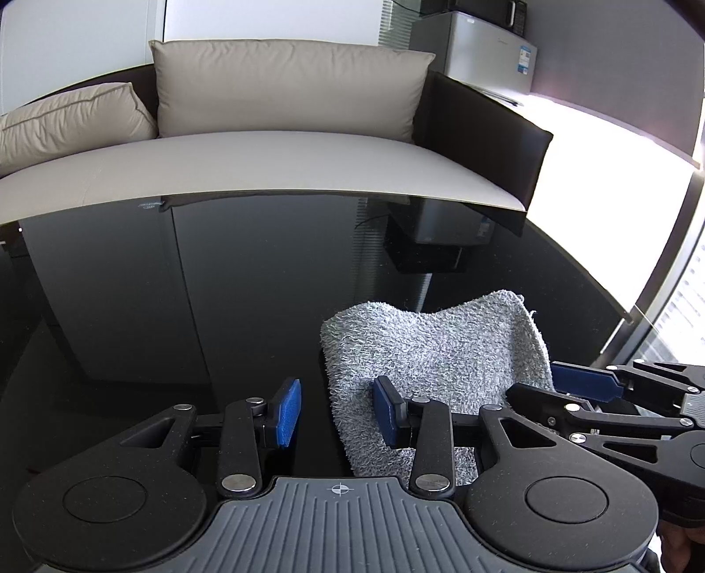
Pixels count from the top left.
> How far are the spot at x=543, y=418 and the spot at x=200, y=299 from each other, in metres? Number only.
0.231
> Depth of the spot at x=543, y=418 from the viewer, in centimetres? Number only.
13.2
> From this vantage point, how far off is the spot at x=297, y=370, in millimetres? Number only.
186
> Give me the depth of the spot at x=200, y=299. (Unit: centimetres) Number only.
22.6
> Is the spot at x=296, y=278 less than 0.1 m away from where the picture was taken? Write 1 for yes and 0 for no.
0
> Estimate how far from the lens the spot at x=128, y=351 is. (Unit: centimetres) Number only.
18.1
